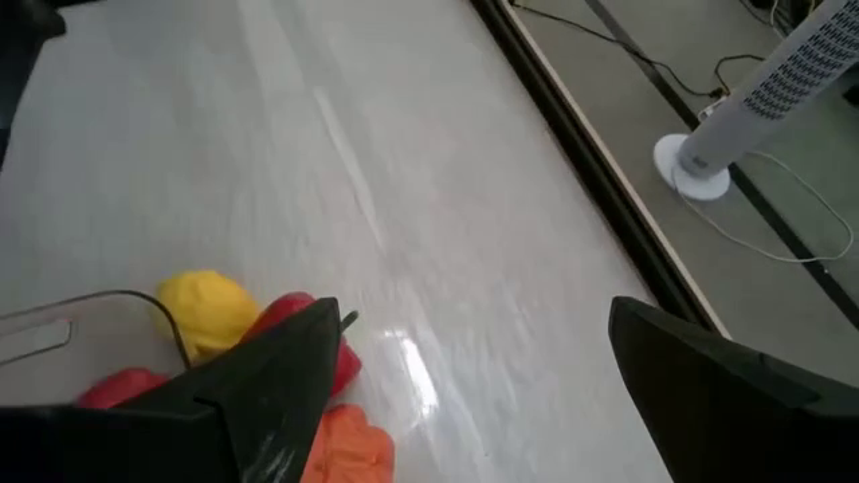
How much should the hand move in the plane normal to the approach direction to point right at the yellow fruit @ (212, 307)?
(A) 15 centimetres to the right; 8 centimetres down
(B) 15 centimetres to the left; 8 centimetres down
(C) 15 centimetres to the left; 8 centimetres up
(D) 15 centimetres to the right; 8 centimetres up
B
